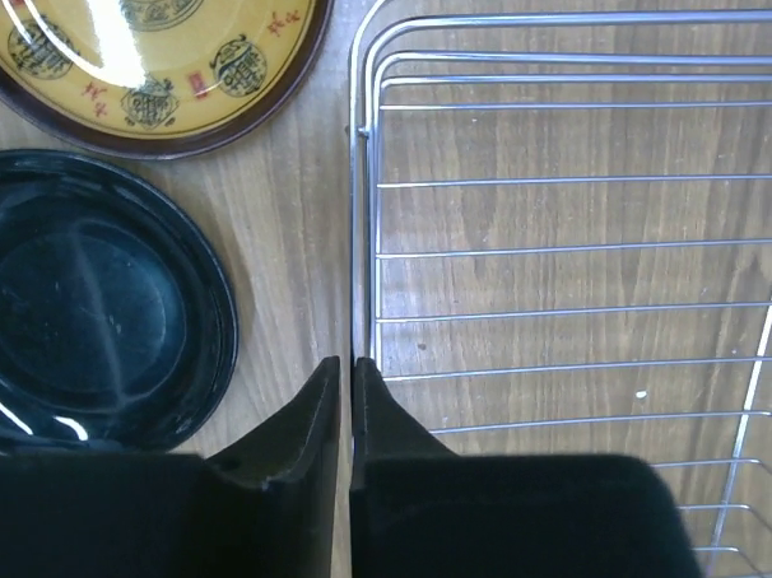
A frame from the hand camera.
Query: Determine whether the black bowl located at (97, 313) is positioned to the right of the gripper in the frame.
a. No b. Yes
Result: a
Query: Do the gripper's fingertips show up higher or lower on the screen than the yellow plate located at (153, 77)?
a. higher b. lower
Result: b
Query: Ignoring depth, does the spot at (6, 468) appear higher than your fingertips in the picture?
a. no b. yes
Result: a
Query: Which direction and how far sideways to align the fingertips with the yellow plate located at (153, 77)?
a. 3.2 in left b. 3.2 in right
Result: a
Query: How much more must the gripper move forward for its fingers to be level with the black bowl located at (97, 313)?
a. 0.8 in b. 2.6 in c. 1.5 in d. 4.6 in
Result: b
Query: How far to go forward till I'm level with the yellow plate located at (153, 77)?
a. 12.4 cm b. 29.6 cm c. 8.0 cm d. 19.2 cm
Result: a
